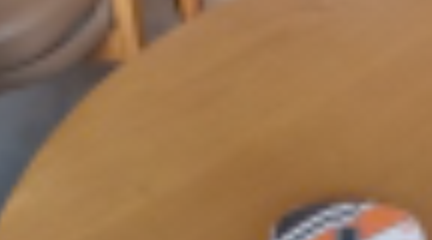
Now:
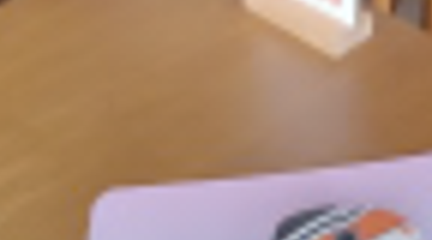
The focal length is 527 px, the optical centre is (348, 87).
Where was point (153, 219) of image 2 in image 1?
out of view
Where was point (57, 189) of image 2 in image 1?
out of view
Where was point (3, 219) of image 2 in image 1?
out of view
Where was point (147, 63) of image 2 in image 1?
out of view
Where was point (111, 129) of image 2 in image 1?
out of view
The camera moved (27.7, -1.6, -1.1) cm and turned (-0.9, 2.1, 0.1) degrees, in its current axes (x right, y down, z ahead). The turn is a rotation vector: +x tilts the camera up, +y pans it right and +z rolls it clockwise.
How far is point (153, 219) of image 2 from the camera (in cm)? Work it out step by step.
In image 1: out of view, so can't triangulate
Depth by eye ≈ 25.6 cm
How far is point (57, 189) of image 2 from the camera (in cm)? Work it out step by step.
In image 1: out of view, so can't triangulate
Depth by eye ≈ 26.7 cm
